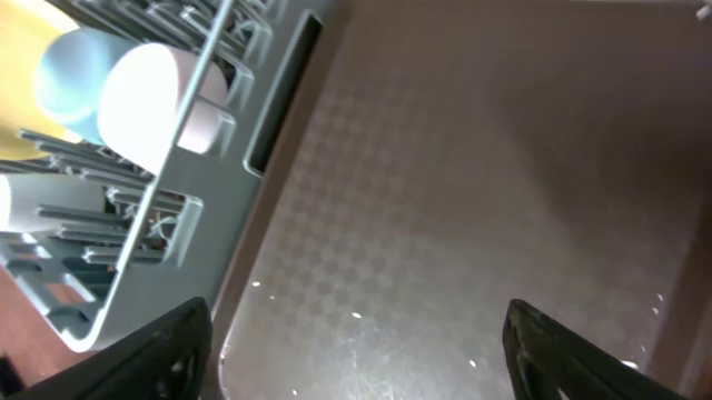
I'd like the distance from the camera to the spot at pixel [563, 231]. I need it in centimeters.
21.7
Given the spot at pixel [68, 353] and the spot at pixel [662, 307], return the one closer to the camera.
spot at pixel [662, 307]
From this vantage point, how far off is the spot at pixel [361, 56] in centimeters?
31.0
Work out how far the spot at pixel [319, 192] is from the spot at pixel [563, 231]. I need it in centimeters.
17.8
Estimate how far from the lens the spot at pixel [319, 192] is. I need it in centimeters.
30.2
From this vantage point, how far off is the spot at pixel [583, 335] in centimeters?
20.2
